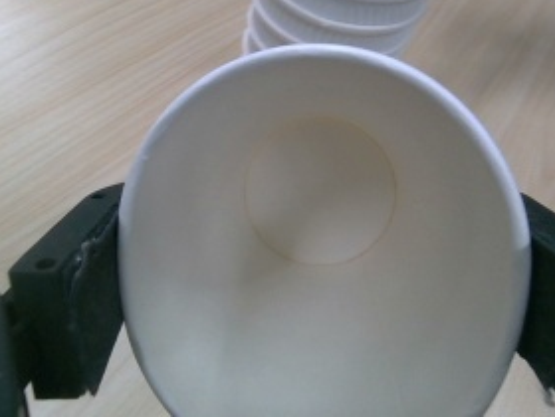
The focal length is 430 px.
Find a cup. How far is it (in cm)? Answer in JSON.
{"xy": [322, 247], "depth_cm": 11.2}
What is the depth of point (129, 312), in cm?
8.2
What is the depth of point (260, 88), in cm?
8.3
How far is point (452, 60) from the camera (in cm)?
33.1
